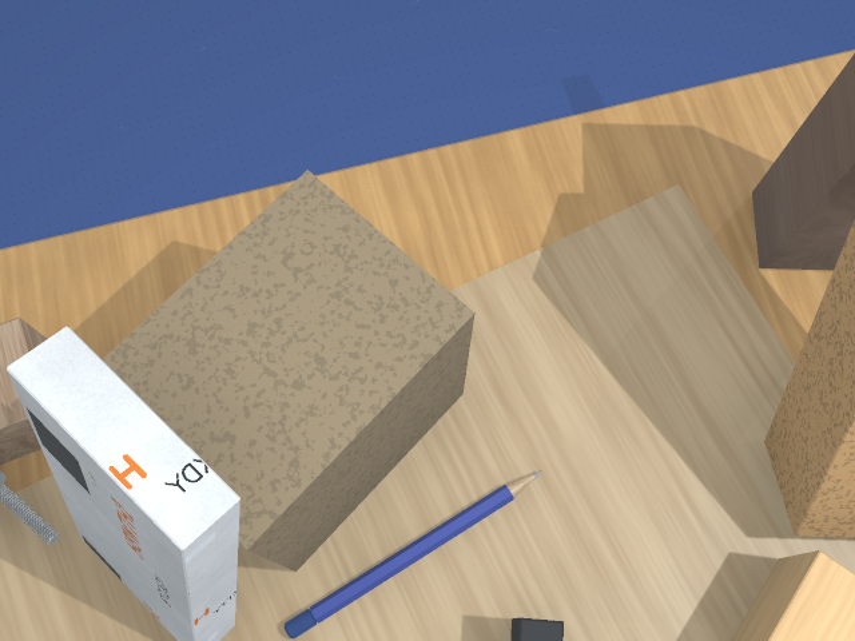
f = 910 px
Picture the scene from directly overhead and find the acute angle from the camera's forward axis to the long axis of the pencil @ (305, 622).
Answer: 59 degrees
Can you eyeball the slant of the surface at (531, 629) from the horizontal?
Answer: 0 degrees
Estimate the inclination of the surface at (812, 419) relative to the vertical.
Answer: 0 degrees
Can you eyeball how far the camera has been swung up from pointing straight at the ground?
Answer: 19 degrees
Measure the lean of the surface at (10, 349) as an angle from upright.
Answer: 90 degrees
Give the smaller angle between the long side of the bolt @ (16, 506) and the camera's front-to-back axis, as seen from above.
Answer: 51 degrees
